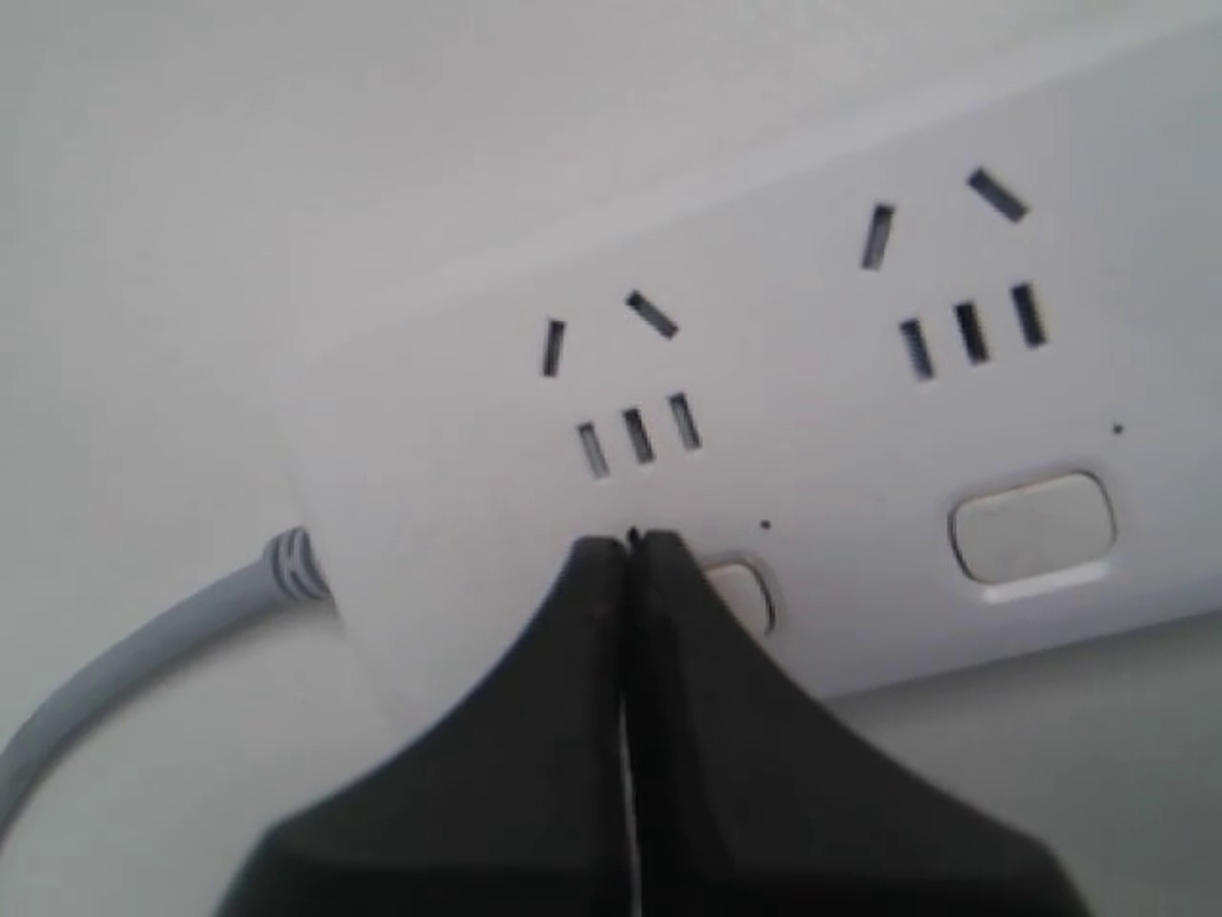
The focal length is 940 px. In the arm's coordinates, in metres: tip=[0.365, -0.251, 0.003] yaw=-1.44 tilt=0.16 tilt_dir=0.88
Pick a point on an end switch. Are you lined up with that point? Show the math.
End switch: at (745, 595)
Where the gripper would land: (641, 556)
Offset right in the image ≈ 0.016 m
Offset up in the image ≈ 0.006 m, after correcting for the viewing angle (in raw pixels, the point is below the landing spot)
Image right, in the arm's axes = (cos(yaw), sin(yaw)) = (cos(-1.44), sin(-1.44)) = (0.130, -0.991)
Image up, in the arm's axes = (-sin(yaw), cos(yaw)) = (0.991, 0.130)
Move = offset right · image right + offset up · image up = 0.016 · (0.130, -0.991) + 0.006 · (0.991, 0.130) = (0.008, -0.015) m
New position = tip + move = (0.365, -0.251) + (0.008, -0.015) = (0.373, -0.266) m
Distance to move = √(0.008² + (-0.015)²) = 0.017 m
Lined up (within 0.02 m)? 0.017 < 0.02, so yes
